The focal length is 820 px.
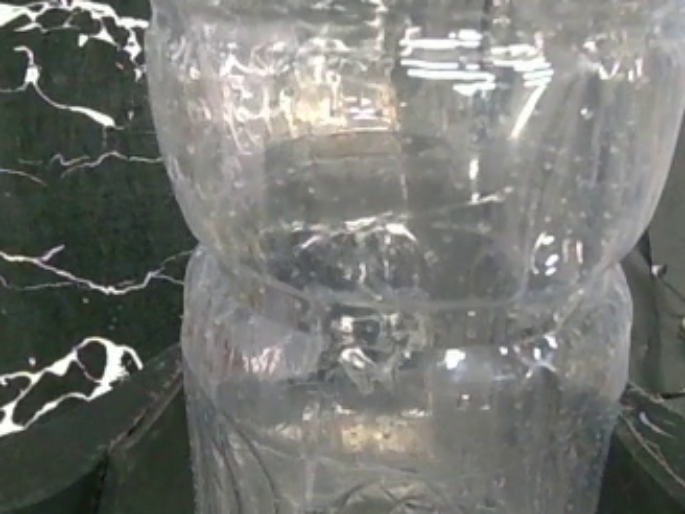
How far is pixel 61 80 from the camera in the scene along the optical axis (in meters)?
0.348

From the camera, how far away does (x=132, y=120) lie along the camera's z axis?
13.71 inches

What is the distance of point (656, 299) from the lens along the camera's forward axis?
34.6 centimetres

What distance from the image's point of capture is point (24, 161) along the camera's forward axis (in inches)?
13.73

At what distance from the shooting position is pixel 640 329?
347 millimetres

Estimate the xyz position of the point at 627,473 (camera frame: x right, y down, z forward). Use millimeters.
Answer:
(32, 24, 90)

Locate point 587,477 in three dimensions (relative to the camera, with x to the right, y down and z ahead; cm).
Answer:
(3.0, 2.7, 9.6)

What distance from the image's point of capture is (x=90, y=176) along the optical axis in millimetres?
349

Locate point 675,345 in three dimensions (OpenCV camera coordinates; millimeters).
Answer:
(146, 39, 346)

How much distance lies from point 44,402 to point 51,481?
29.4 centimetres

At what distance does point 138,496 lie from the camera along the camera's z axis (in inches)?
3.63

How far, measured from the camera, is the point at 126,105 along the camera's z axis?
0.348m

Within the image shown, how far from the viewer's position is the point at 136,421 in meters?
0.097
